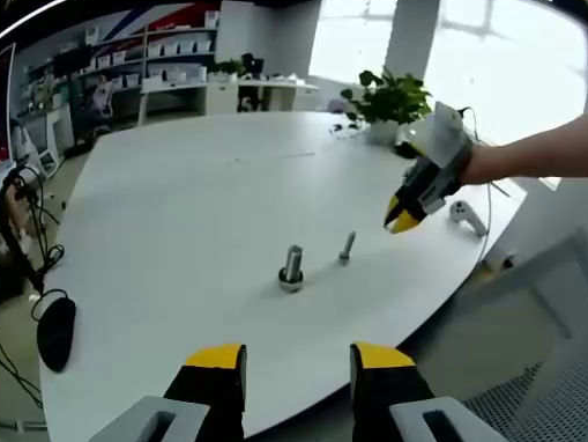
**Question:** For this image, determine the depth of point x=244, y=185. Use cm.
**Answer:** 57.6

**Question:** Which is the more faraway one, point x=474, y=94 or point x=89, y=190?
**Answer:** point x=474, y=94

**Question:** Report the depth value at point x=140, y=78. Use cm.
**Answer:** 408.2

